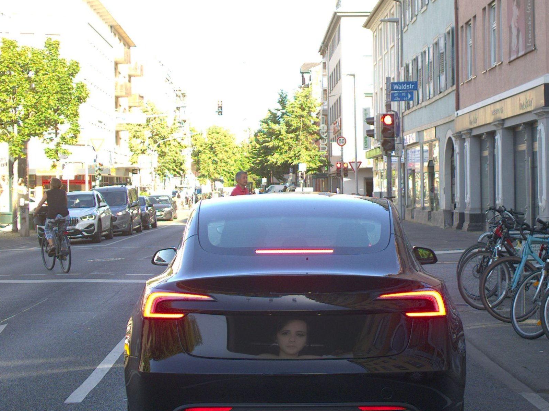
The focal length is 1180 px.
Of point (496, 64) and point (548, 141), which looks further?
point (496, 64)

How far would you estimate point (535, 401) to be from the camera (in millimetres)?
8187

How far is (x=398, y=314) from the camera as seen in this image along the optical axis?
567 cm

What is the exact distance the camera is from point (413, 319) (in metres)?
5.64

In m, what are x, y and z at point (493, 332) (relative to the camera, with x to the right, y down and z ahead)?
(2.21, 1.28, 11.86)

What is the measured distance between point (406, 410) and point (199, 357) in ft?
3.42

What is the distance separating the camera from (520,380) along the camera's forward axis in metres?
9.23

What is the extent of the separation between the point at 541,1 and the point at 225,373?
24452 mm

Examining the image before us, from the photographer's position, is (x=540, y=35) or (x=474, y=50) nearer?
(x=540, y=35)

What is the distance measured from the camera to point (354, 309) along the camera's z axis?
566cm

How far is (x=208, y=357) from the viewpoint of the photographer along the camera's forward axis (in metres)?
5.71

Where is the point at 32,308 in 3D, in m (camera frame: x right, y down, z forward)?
(-3.05, 1.30, 14.90)

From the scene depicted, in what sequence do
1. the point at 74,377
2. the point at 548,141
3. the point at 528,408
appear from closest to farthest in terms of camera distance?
the point at 528,408
the point at 74,377
the point at 548,141

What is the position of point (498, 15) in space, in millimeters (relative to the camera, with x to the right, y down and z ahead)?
(6566, -5543, 34413)

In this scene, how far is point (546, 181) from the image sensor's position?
1180 inches

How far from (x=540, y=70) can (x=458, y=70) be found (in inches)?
512

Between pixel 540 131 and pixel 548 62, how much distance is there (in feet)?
7.97

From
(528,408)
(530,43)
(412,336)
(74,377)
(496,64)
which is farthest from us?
(496,64)

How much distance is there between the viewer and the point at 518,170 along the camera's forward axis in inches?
1266

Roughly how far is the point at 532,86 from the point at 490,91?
6254 mm

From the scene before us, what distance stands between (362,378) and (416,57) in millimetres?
48622

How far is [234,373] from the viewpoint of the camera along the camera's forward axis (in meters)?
5.69

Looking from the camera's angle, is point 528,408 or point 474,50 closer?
point 528,408
